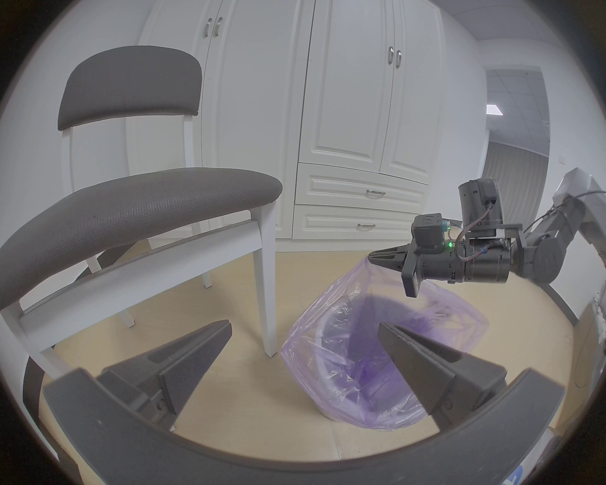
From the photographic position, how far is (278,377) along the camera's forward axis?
1.114ft

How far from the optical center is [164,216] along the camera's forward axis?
0.316ft

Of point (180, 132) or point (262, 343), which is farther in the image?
point (180, 132)

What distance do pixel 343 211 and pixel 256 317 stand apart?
60.9 cm

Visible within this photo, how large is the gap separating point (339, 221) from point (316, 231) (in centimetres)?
13.0

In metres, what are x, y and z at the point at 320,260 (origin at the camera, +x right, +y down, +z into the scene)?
(0.092, 0.086, 0.827)

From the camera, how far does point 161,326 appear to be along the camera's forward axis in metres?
0.390

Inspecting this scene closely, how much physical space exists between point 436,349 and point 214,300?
0.634 meters

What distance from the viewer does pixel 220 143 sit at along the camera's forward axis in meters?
0.546

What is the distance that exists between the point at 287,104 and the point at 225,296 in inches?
30.27

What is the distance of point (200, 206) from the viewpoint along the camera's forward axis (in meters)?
0.118

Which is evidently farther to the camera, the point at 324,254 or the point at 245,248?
the point at 324,254

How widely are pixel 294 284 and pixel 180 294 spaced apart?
45.9 centimetres

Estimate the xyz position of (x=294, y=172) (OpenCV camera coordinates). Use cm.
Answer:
(-3.1, -30.0, 66.0)

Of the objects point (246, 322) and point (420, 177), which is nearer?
point (246, 322)

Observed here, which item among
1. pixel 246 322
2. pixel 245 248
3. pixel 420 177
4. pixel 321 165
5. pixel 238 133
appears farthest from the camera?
pixel 420 177

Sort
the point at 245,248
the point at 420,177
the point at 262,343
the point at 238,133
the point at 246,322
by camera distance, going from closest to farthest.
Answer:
the point at 245,248
the point at 262,343
the point at 246,322
the point at 238,133
the point at 420,177

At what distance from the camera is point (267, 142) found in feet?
1.904

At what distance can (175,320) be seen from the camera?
0.424 metres

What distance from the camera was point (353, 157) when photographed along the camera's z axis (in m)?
0.660

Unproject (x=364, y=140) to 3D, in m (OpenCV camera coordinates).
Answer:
(0.278, -0.461, 0.630)

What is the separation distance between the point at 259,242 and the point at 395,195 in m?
0.832

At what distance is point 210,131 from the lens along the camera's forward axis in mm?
513
